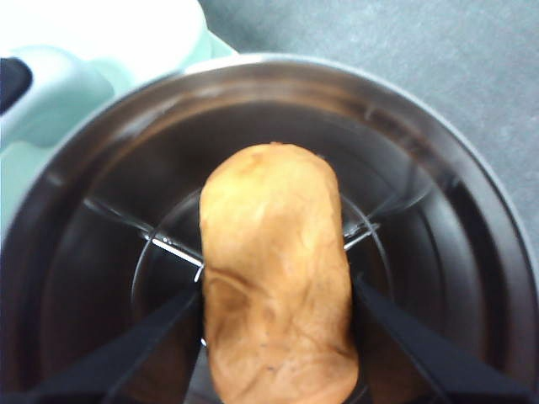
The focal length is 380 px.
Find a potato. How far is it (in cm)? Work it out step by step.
Pixel: (278, 288)
Edge pixels: (202, 283), (348, 269)
Apparent size = sqrt((348 - 202)^2 + (283 - 269)^2) = 147 px
Physical size: about 4.2 cm
Distance = focal length * physical size / apparent size = 380 * 4.2 / 147 = 10.9 cm
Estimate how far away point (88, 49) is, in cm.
15.9
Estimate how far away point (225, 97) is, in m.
0.112
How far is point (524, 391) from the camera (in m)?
0.066
